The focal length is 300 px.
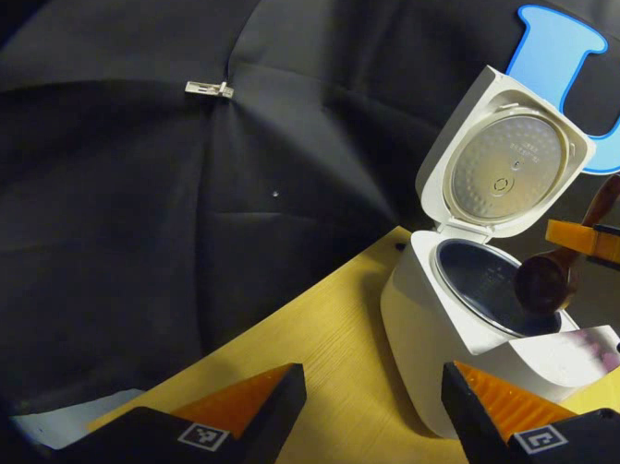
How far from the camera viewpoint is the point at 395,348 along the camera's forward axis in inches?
12.72

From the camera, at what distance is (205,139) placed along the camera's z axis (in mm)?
534

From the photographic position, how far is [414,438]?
9.38 inches

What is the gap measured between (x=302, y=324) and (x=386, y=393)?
0.151 metres

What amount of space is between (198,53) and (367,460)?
0.691m

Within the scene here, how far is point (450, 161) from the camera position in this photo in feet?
1.039

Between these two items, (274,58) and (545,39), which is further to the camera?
(274,58)

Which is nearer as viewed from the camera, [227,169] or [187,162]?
[187,162]

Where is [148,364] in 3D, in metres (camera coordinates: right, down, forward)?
(-0.457, 0.386, 0.635)

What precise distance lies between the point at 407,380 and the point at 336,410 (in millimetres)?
89

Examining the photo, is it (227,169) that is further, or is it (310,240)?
(310,240)

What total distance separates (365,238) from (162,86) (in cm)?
61.7

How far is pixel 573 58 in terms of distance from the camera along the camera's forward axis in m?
0.250

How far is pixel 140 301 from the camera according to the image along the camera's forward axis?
22.50 inches

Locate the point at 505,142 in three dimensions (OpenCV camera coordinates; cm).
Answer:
(23.8, -13.2, 29.5)

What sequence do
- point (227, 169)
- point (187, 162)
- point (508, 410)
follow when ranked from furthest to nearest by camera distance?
point (227, 169) → point (187, 162) → point (508, 410)

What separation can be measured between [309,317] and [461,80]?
508mm

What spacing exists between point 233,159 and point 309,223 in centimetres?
26.2

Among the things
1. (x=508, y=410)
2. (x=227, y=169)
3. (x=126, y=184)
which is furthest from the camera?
(x=227, y=169)

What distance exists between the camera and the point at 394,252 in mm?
636

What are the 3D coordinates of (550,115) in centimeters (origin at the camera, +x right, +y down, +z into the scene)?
(29.2, -17.6, 25.6)

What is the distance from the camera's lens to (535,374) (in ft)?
0.454

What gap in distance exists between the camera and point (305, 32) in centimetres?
46.9
